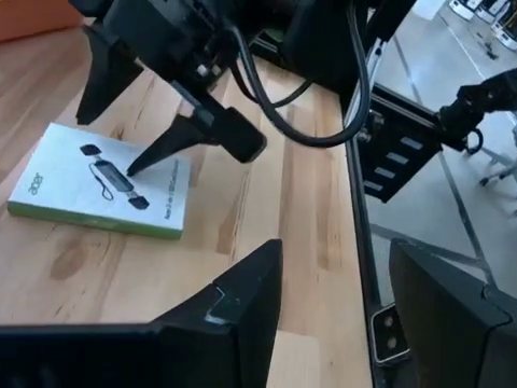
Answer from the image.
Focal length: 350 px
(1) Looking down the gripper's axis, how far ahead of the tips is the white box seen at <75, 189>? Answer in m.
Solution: 0.158
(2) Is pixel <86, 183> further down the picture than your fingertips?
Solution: No
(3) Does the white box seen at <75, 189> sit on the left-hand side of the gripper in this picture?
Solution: Yes
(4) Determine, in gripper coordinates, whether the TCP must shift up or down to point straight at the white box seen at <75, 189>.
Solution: down
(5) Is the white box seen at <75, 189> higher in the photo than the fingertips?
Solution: Yes
